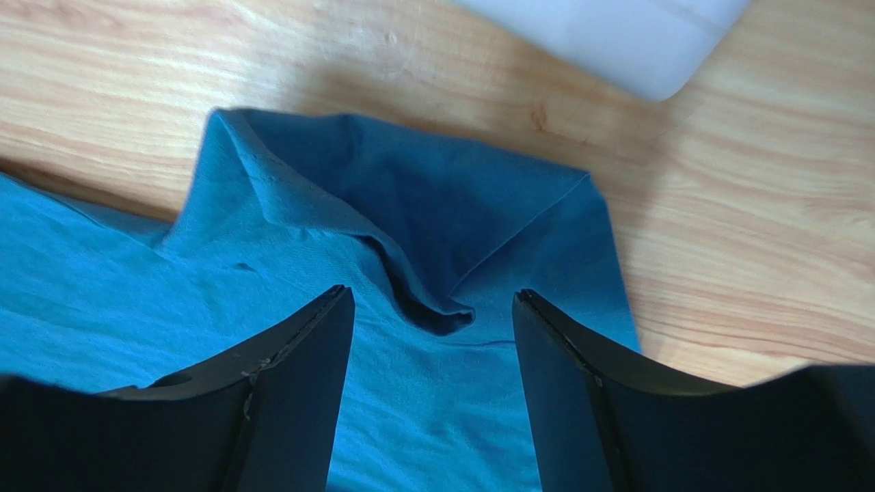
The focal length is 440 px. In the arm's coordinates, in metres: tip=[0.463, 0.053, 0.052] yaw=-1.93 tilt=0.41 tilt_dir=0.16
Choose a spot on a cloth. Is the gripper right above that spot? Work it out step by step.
Cloth: at (435, 221)
Where the gripper would land: (434, 282)
Error right in the picture ≈ -0.002 m
Error up in the picture ≈ 0.019 m
Picture right, in the arm's axes = (cos(yaw), sin(yaw)) = (cos(-1.93), sin(-1.93)) = (-0.352, -0.936)
Picture up, in the arm's axes = (-sin(yaw), cos(yaw)) = (0.936, -0.352)
Move = error right · picture right + error up · picture up = -0.002 · (-0.352, -0.936) + 0.019 · (0.936, -0.352) = (0.018, -0.005) m
Target = tip + move = (0.463, 0.053) + (0.018, -0.005) = (0.481, 0.048) m
Length of the move = √(0.018² + (-0.005)²) = 0.019 m
Lined up (within 0.02 m)? 0.019 < 0.02, so yes
